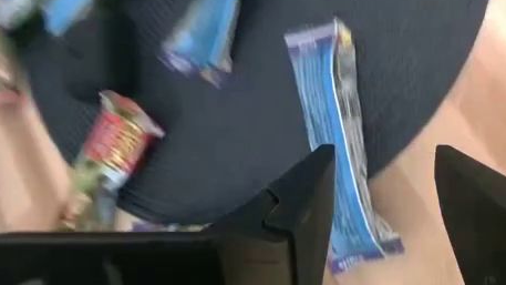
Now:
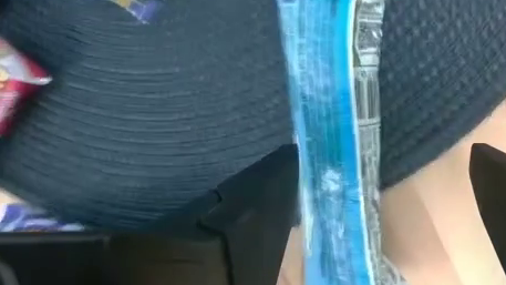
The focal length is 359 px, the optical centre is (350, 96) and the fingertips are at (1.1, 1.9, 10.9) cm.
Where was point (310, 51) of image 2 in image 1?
[312, 86]
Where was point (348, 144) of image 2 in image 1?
[339, 140]
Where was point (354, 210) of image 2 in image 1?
[350, 173]
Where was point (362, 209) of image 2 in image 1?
[354, 175]
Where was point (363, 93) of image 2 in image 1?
[346, 104]
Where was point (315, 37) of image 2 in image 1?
[312, 78]
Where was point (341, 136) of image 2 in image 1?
[335, 136]
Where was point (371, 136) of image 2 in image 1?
[355, 131]
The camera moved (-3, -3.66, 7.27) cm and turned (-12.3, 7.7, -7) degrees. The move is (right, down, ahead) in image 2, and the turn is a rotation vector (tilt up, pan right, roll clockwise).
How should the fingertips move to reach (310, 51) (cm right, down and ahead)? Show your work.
In image 1: (312, 86)
Lens distortion: small
With the camera's turn undone = (312, 86) rotated by (12.3, -7.7, 7) degrees = (267, -2)
Shift in y = -2 − 51 = -53 px
Pixels from centre = -2 − 96 = -98 px
Depth = (focal length × move down − pixels from centre × move ahead) ÷ shift = (359 × (-3.66) − (-98) × 7.27) ÷ (-53) = (-1313.94 − (-712.46)) ÷ (-53) = -601.48 ÷ (-53) = 11.3 cm
Right of the camera = (x − centre x) × depth ÷ focal length = (310 − 350) × 11.3 ÷ 359 = -1.3 cm
Down from the camera = (y − centre y) × depth ÷ focal length = (51 − 96) × 11.3 ÷ 359 = -1.4 cm
Offset = (right, down, depth) − fingertips = (-1.3, -1.4, 11.3) − (1.1, 1.9, 10.9) = (-2.4, -3.3, 0.4) cm
Between the fingers? no
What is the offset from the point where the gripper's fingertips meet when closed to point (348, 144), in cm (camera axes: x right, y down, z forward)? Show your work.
In image 1: (339, 140)
Lens distortion: small
With the camera's turn undone = (339, 140) rotated by (12.3, -7.7, 7) degrees = (290, 58)
Shift in y = 58 − 144 = -86 px
Pixels from centre = 58 − 96 = -38 px
Depth = (focal length × move down − pixels from centre × move ahead) ÷ shift = (359 × (-3.66) − (-38) × 7.27) ÷ (-86) = (-1313.94 − (-276.26)) ÷ (-86) = -1037.68 ÷ (-86) = 12.1 cm
Right of the camera = (x − centre x) × depth ÷ focal length = (348 − 350) × 12.1 ÷ 359 = -0.1 cm
Down from the camera = (y − centre y) × depth ÷ focal length = (144 − 96) × 12.1 ÷ 359 = 1.6 cm
Offset = (right, down, depth) − fingertips = (-0.1, 1.6, 12.1) − (1.1, 1.9, 10.9) = (-1.2, -0.3, 1.2) cm
Between the fingers? maybe
